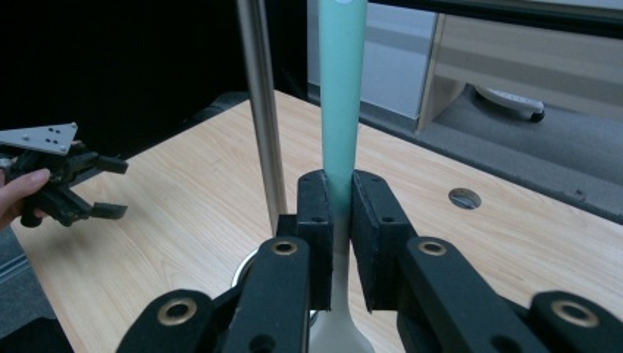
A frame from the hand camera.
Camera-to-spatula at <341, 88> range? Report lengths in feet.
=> Approx. 0.3 ft.
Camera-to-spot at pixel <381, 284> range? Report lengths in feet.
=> Approx. 0.3 ft.
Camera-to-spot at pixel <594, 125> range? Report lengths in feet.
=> Approx. 5.7 ft.
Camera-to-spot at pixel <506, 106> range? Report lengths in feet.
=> Approx. 6.0 ft.
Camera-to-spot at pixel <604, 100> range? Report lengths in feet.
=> Approx. 3.9 ft.
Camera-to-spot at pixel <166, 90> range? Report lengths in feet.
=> Approx. 4.7 ft.
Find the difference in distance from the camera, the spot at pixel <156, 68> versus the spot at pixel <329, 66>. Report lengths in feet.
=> Approx. 4.2 ft.
